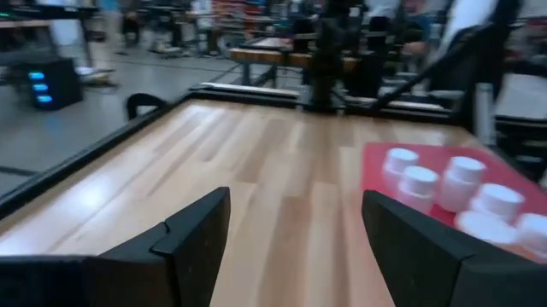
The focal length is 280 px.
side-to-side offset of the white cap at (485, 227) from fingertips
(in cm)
18.9cm right.
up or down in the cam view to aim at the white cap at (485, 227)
Down.
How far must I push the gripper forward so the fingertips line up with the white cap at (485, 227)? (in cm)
12.6cm.
